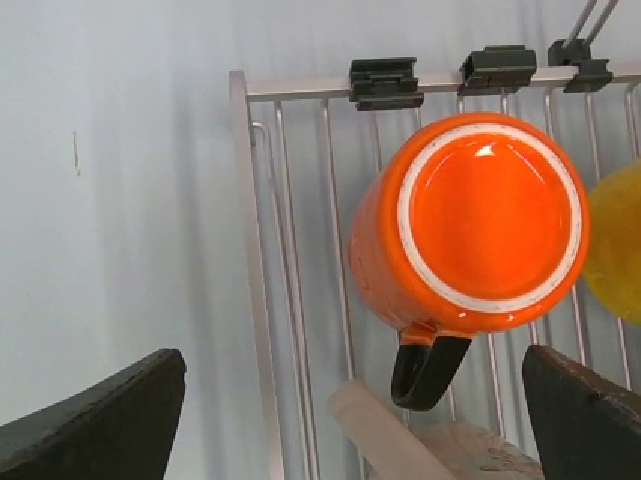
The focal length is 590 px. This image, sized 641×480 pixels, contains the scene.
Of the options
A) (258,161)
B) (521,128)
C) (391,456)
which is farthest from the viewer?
(258,161)

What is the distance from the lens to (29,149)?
0.34 metres

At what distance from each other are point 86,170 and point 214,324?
110 millimetres

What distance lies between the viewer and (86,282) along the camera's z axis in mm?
326

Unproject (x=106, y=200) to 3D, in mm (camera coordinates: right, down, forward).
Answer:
(-118, -21, 334)

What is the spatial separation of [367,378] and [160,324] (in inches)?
4.64

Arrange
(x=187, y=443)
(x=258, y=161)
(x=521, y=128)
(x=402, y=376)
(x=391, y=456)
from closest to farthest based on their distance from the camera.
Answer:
(x=391, y=456), (x=521, y=128), (x=402, y=376), (x=187, y=443), (x=258, y=161)

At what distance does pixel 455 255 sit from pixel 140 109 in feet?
0.70

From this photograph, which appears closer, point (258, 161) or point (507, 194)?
point (507, 194)

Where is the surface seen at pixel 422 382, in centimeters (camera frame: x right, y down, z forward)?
(4.0, 5.7, 22.8)

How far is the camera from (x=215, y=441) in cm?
31.4

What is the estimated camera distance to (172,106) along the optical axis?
34.4 cm

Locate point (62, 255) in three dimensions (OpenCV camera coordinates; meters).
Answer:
(-0.140, 0.009, 0.328)

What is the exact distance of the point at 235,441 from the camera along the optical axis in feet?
1.03

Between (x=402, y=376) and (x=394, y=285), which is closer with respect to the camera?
(x=394, y=285)

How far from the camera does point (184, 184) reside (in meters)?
0.34

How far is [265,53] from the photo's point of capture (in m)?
0.35

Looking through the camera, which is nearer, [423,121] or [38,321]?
[38,321]

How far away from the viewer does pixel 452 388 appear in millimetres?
320

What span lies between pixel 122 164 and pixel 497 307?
22.6 cm

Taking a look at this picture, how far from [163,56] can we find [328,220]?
0.13 metres

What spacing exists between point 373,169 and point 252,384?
0.459ft

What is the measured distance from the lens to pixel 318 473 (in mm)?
312
